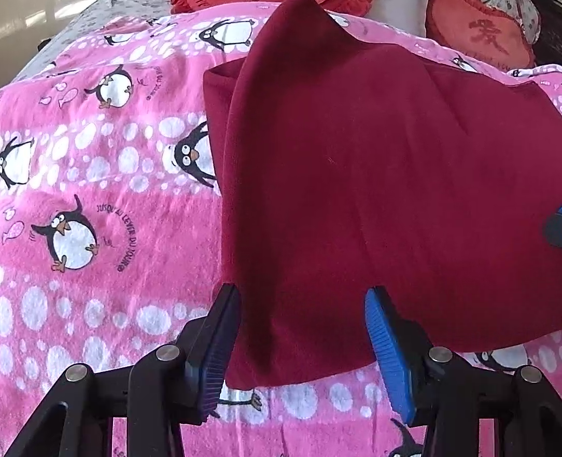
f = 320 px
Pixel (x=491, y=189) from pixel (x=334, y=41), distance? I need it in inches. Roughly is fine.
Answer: ~6 inches
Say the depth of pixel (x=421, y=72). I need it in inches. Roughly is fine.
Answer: About 8 inches.
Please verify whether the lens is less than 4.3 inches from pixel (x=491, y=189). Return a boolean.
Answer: False
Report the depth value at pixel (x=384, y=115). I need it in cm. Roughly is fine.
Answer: About 20 centimeters.
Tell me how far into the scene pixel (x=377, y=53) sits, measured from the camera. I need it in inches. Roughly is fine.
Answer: 9 inches from the camera.
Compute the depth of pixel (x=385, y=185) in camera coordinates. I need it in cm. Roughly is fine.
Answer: Pixel (x=385, y=185) sits about 19 centimeters away.
